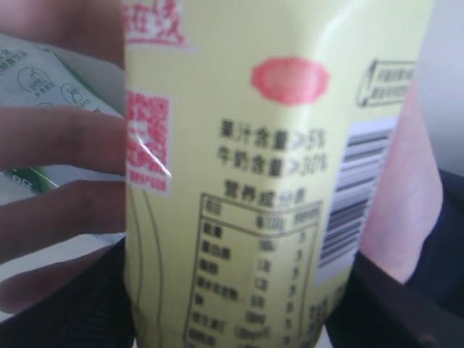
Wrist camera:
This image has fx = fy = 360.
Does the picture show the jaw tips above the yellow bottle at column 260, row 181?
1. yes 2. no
2
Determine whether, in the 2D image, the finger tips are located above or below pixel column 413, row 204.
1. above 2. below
2
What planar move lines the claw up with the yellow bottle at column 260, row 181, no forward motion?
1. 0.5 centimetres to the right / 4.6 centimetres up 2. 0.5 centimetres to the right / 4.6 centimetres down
1
